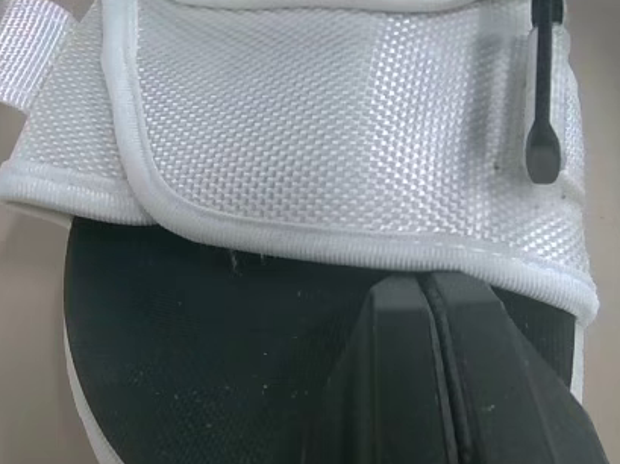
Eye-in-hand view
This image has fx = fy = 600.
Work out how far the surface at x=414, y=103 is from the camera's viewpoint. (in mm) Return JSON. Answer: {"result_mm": 108}
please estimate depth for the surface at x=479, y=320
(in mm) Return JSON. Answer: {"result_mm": 69}
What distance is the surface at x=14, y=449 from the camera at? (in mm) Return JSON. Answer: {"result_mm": 122}
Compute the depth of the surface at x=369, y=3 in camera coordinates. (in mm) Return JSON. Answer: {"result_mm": 124}
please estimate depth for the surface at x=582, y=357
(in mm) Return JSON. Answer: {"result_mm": 104}
